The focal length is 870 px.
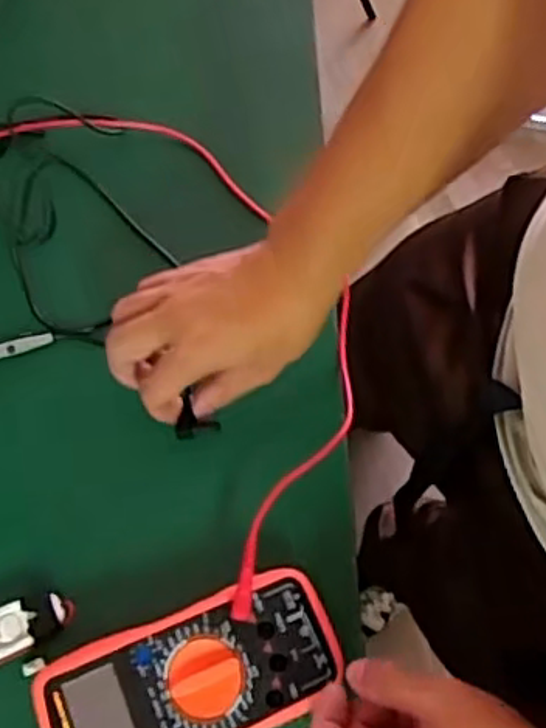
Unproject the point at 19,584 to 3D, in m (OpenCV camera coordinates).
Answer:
(-0.159, 0.137, 0.549)

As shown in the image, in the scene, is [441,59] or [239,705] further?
[239,705]

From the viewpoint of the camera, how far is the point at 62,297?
0.606 metres

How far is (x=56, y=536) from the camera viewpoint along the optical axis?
565 millimetres

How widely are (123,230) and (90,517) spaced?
0.669ft

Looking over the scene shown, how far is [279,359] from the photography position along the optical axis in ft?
1.693

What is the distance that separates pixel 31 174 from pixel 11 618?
302 mm

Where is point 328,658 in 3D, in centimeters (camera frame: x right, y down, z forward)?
(3.1, 17.1, 52.8)

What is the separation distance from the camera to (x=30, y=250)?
0.605 metres

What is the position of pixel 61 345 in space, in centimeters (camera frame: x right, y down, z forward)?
(-14.8, -1.3, 60.1)

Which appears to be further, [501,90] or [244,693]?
[244,693]

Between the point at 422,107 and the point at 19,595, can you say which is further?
the point at 19,595

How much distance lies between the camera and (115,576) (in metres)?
0.559

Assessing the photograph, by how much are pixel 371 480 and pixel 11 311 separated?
2.722 feet

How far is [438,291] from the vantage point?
59.1 cm

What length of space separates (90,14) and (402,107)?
41.8 cm

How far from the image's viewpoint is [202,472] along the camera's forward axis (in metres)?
0.591

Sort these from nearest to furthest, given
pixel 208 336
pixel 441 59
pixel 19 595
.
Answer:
pixel 441 59 → pixel 208 336 → pixel 19 595

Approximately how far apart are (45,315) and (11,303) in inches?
0.99

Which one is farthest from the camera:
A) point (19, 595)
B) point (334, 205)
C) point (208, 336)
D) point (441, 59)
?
point (19, 595)

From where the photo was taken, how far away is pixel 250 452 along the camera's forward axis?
0.596 m

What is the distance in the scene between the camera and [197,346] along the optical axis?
1.612 ft

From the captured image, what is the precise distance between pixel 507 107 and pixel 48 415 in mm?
359
